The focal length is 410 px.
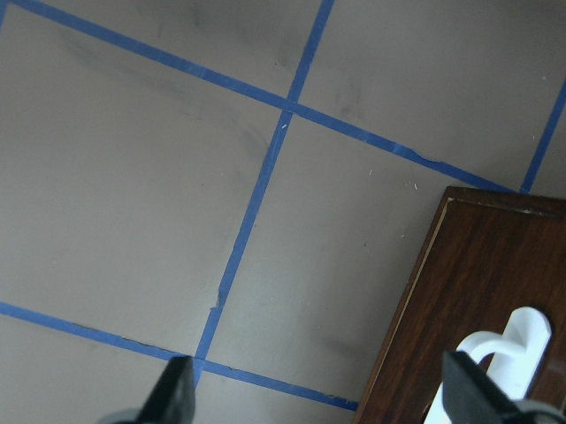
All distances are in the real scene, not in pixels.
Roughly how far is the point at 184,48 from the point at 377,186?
205mm

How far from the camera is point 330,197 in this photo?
0.37 meters

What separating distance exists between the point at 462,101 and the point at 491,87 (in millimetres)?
30

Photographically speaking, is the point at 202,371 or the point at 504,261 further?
the point at 202,371

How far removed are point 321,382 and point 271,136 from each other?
238 mm

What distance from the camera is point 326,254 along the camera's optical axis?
1.235ft

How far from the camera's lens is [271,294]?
0.38m

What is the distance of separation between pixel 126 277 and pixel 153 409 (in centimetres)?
26.7

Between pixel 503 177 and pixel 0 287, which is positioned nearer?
pixel 0 287

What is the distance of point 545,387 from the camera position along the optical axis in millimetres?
217

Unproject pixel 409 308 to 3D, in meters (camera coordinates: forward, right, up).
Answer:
(0.368, 0.110, -0.090)

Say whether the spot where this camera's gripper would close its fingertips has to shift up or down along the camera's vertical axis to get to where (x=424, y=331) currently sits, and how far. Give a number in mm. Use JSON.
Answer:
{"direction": "down", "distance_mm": 40}

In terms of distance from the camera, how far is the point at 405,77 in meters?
0.36

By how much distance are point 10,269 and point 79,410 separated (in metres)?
0.14

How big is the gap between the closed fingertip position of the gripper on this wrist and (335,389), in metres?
0.26

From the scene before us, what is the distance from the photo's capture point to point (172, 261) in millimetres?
359

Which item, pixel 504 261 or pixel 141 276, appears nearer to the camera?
pixel 504 261

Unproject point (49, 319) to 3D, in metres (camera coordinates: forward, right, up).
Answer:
(0.351, -0.205, -0.095)

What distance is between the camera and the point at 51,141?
0.33m

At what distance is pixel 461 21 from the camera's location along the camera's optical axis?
1.194ft

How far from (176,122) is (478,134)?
27.3 centimetres

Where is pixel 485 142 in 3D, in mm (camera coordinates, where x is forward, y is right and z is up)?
(382, 185, 62)

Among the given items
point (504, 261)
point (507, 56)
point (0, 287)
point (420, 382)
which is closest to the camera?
point (504, 261)

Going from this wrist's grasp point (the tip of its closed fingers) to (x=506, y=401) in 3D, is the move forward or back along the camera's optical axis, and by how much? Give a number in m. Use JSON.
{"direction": "back", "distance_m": 0.049}

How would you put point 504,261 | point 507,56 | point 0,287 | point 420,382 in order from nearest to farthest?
point 504,261
point 420,382
point 0,287
point 507,56

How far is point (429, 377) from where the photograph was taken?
30.8 cm

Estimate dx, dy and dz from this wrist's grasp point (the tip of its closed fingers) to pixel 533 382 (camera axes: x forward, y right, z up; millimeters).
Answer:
(63, 124, -35)
